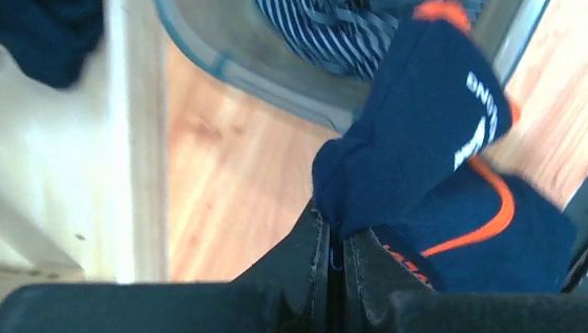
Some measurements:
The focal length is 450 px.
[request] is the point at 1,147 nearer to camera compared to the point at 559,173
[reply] no
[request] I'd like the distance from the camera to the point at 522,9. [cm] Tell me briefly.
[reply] Around 23.4 cm.
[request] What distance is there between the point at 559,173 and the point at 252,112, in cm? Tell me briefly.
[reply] 24.9 cm or so.
